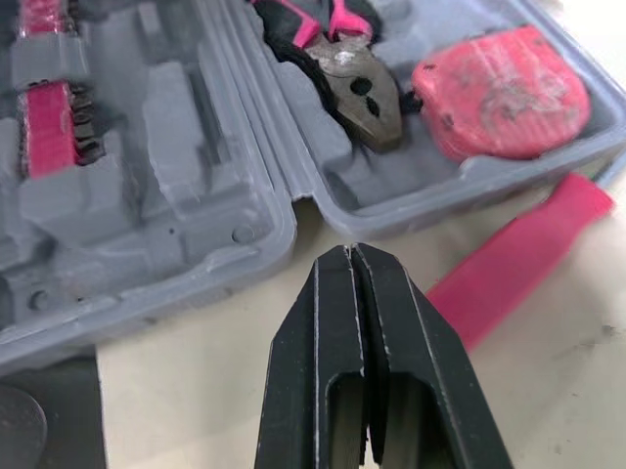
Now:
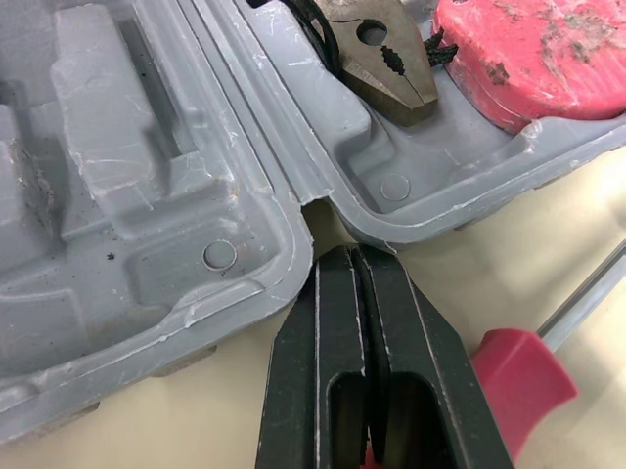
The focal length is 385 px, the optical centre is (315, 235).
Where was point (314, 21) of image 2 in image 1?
[322, 77]
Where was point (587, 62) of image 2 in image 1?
[512, 119]
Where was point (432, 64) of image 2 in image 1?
[406, 112]
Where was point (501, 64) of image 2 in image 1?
[449, 116]
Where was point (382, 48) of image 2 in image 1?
[367, 98]
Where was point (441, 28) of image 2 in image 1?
[414, 87]
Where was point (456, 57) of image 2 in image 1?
[422, 108]
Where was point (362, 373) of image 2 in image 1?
on the gripper
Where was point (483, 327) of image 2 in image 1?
hidden
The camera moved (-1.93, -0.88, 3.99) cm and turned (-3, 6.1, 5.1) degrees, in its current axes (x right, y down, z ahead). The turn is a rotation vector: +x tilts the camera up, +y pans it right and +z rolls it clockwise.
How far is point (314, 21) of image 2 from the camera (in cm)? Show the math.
Same point in image 1: (322, 77)
Lens distortion: small
Without the rotation = (322, 77) rotated by (3, -6.1, -5.1) degrees = (265, 54)
Disparity in x = 265 - 314 = -49 px
Pixels from centre = 265 - 315 = -50 px
Depth = (focal length * move right - pixels from centre * move ahead) / disparity = (385 * (-1.93) - (-50) * 3.99) / (-49) = (-743.05 - (-199.5)) / (-49) = -543.55 / (-49) = 11.1 cm
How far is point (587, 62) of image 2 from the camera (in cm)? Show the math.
Same point in image 1: (512, 119)
Lens distortion: small
Without the rotation = (512, 119) rotated by (3, -6.1, -5.1) degrees = (454, 88)
Disparity in x = 454 - 587 = -133 px
Pixels from centre = 454 - 315 = 139 px
Depth = (focal length * move right - pixels from centre * move ahead) / disparity = (385 * (-1.93) - 139 * 3.99) / (-133) = (-743.05 - 554.61) / (-133) = -1297.66 / (-133) = 9.8 cm
